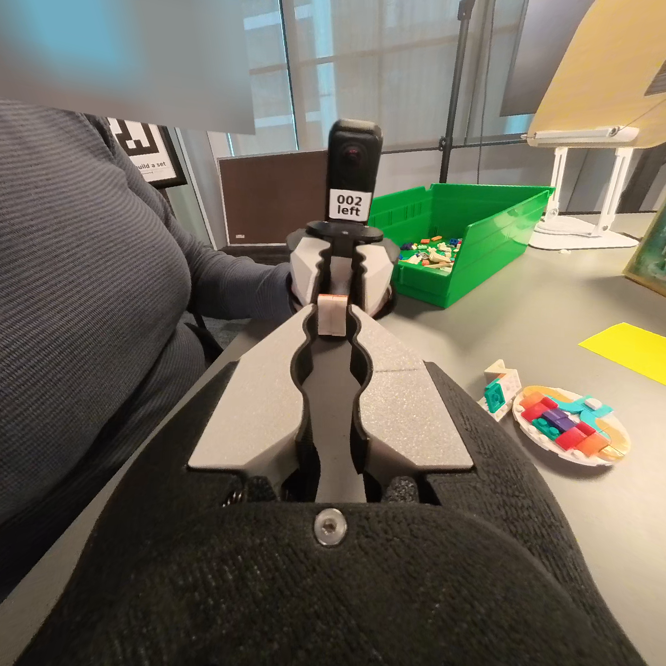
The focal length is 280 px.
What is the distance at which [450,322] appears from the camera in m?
0.326

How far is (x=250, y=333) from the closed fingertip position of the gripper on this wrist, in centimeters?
21.6

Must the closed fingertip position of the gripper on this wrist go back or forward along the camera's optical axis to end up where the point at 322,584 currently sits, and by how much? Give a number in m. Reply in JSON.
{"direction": "back", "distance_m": 0.110}

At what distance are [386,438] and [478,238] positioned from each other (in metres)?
0.314

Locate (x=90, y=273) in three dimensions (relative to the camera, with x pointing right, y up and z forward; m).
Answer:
(-0.163, 0.040, 0.188)

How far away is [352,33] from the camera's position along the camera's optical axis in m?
2.208

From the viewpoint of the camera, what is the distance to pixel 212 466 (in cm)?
6.4

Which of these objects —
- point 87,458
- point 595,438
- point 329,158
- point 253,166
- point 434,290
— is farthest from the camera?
point 253,166

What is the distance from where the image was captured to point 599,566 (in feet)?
0.446

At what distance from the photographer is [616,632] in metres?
0.042

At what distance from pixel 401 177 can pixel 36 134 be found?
114.04 inches

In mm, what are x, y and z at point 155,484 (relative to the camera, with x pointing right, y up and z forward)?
(-38, -33, 61)

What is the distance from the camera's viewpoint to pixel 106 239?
20.7 cm

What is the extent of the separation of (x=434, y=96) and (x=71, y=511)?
3.091 m

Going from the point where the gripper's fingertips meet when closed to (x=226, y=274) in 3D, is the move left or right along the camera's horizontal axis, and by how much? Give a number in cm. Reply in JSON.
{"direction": "left", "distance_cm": 14.6}

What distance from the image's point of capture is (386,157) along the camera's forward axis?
101.51 inches

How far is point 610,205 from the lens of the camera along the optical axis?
1.556ft

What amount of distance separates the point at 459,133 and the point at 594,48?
233.3 centimetres

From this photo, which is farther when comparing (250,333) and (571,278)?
(571,278)

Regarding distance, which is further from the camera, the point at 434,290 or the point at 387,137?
the point at 387,137

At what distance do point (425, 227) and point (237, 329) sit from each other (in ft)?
4.326

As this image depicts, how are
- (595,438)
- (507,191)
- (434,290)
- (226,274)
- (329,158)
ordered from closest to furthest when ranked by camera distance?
(595,438) < (329,158) < (434,290) < (226,274) < (507,191)

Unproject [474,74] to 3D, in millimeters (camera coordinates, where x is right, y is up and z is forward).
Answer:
(1096, 2012, 2171)

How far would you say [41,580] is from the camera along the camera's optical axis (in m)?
0.147

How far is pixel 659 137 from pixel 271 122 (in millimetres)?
3089

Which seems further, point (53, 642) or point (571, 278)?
point (571, 278)

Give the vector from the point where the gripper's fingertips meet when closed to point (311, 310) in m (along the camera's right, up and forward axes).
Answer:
(-0.009, -0.004, -0.030)
